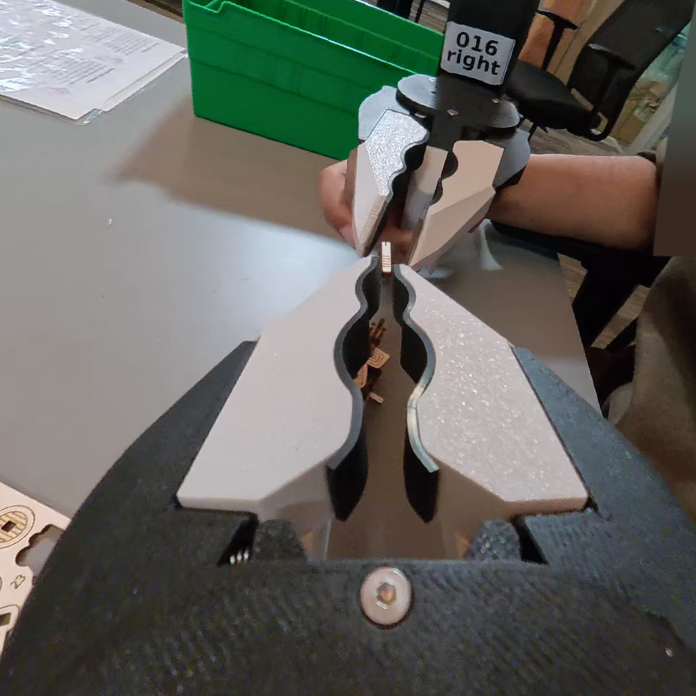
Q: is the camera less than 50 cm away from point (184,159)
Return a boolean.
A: true
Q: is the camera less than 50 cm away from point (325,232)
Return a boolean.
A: true
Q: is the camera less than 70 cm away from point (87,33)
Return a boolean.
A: true
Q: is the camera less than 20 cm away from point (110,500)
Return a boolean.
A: true
